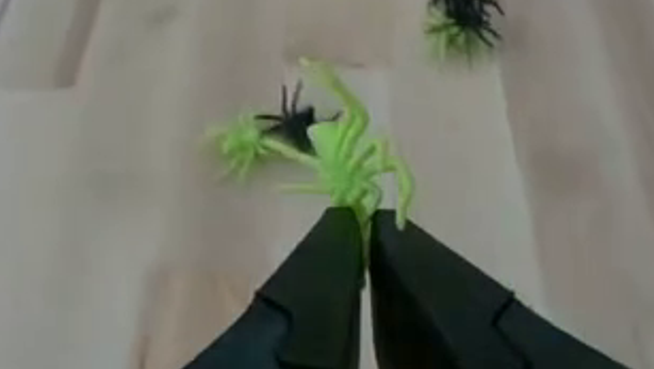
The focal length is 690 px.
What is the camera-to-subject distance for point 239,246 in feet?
0.791

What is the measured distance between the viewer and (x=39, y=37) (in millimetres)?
297

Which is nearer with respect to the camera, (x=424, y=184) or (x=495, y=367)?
(x=495, y=367)

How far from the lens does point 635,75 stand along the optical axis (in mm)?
280

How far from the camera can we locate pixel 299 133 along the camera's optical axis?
26.6cm

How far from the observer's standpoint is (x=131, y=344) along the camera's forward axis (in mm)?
223

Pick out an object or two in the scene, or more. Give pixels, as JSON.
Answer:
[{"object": "yellow-green spider", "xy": [339, 163]}]

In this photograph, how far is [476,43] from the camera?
0.291 metres

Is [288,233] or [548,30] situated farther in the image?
[548,30]

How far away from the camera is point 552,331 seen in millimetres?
70

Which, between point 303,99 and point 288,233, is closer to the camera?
point 288,233

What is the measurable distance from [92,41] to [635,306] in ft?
0.772

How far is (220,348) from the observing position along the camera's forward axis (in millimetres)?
65

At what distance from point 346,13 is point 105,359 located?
0.173 metres

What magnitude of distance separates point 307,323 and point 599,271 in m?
0.190

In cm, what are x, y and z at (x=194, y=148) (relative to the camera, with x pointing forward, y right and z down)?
(26.4, -5.1, -1.4)

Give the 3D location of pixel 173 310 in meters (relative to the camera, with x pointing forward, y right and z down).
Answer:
(0.229, -0.050, 0.041)

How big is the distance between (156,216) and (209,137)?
0.038 metres
